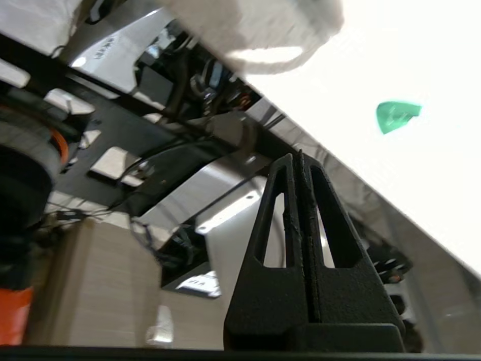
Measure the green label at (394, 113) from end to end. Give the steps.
True span ~ 2.8 cm
Opposite edges: (377, 121), (415, 104)
Span in the image = sqrt((415 - 377)**2 + (121 - 104)**2) = 42 px
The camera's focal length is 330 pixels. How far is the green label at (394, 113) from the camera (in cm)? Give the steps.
Depth = focal length * true span / span in the image = 330 * 2.8 / 42 = 22.0 cm
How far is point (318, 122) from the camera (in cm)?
23.1
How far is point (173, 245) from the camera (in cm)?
49.3
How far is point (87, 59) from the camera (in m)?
0.853
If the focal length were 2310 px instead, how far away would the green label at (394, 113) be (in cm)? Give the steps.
Depth = focal length * true span / span in the image = 2310 * 2.8 / 42 = 154.0 cm
